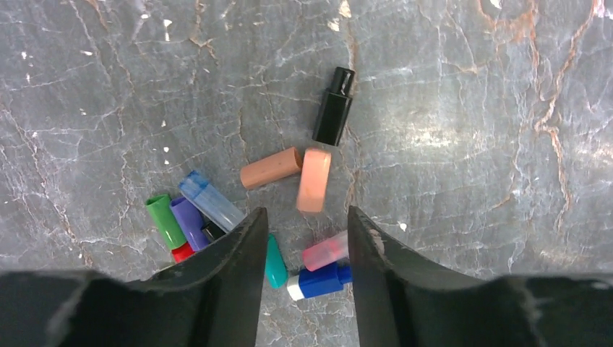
**Question:** How much approach distance remains between the fingertips and the black cap seen at (x=335, y=106), in inches?
**Answer:** approximately 1.1 in

**Question:** Report the depth value at the pink highlighter pen. Give it in inches.
**Answer:** approximately 6.7 in

**Question:** My fingers vs the pink highlighter pen: how far apart, left to right, in inches?
**Answer:** right: 0.5 in

